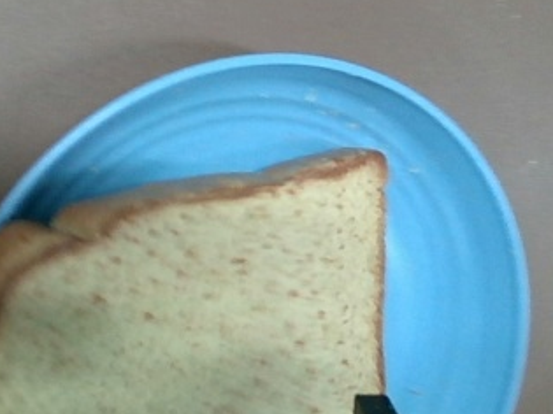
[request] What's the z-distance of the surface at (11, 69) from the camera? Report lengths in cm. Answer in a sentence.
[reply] In camera coordinates, the surface at (11, 69) has a depth of 19.1 cm.
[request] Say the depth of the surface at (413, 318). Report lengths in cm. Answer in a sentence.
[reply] In this image, the depth of the surface at (413, 318) is roughly 25.9 cm.
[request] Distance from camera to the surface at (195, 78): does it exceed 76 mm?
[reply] Yep.
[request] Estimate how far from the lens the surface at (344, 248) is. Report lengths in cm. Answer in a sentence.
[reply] The surface at (344, 248) lies at roughly 20.2 cm from the camera.
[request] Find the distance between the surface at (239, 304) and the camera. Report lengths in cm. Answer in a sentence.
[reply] The depth of the surface at (239, 304) is 19.3 cm.
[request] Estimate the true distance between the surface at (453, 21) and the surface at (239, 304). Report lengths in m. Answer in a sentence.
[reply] The direct distance between the surface at (453, 21) and the surface at (239, 304) works out to 0.135 m.
